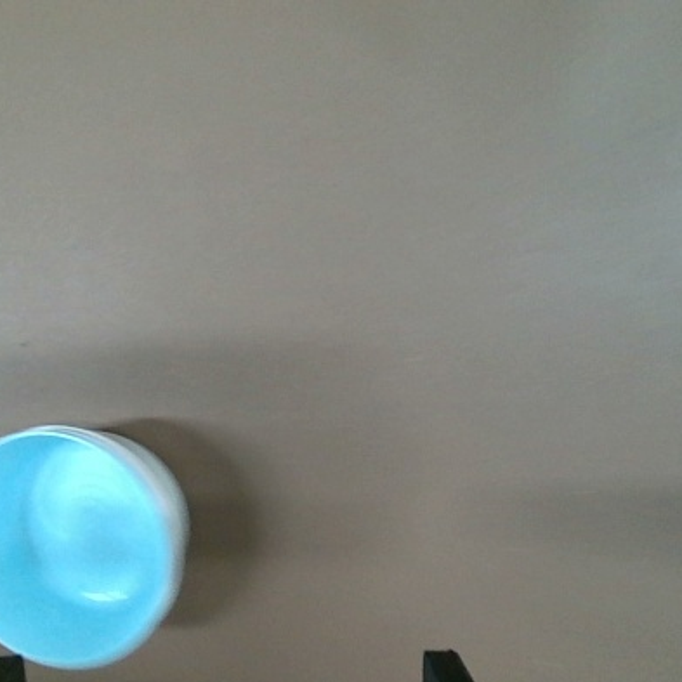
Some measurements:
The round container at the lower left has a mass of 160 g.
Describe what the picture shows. A round container with a light blue inside and a whitish outside sits at the lower left of a plain greyish-brown surface, with two dark gripper tips at the bottom edge.
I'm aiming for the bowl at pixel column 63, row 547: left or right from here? Hmm, left.
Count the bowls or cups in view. There is one.
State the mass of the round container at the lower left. Its mass is 160 g.
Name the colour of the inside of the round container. It is light blue.
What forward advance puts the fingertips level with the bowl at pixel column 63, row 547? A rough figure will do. 0.20 metres forward.
